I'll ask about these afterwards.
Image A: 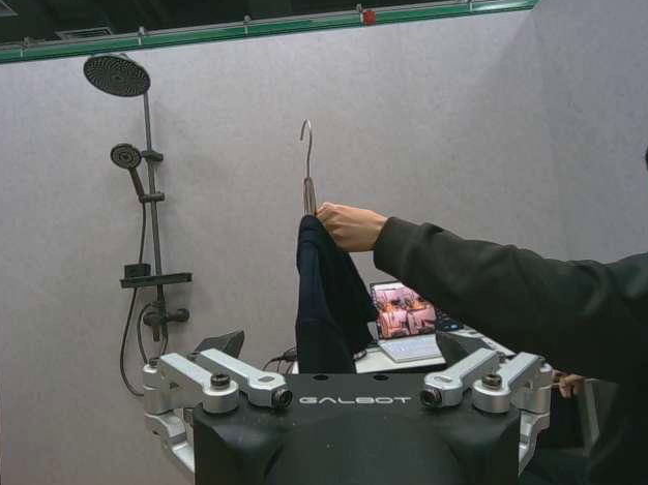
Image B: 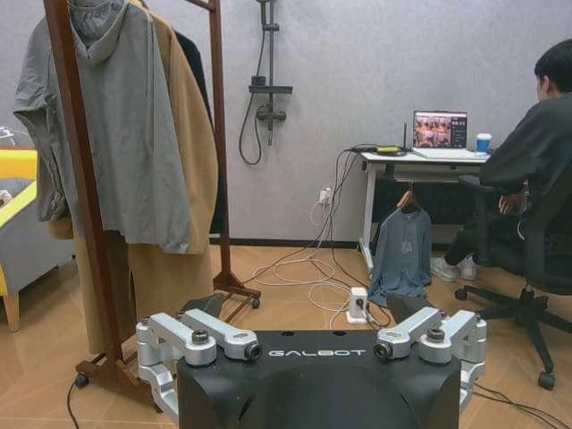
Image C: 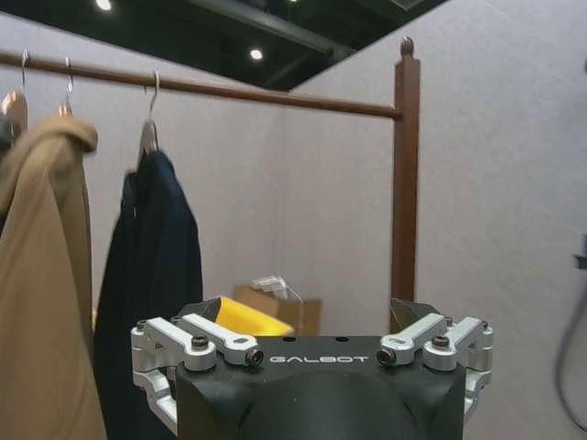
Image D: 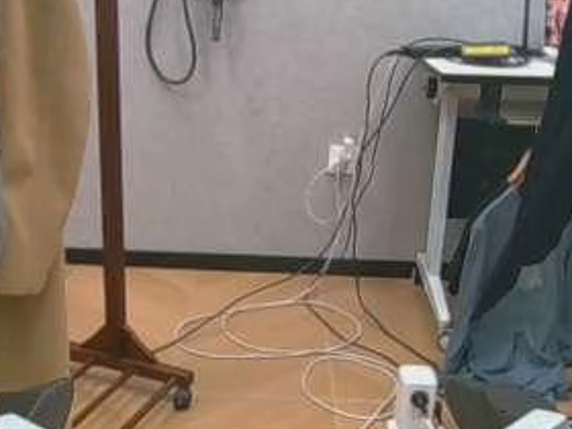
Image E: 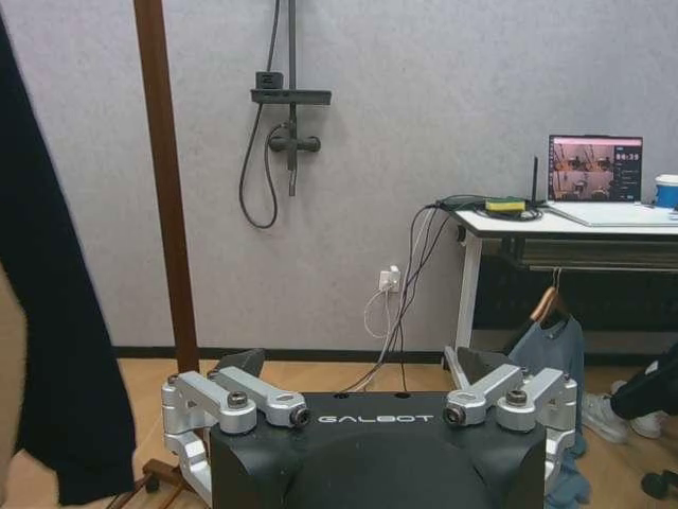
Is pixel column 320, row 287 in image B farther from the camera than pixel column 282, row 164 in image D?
no
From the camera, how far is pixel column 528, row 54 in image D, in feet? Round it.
7
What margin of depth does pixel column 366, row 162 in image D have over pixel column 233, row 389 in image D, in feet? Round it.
2
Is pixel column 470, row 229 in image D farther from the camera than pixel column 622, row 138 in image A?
yes
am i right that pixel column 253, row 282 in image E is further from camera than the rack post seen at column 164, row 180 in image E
yes
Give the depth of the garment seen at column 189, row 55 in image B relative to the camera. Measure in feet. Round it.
3
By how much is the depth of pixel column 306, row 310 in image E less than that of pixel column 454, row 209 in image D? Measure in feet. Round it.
2
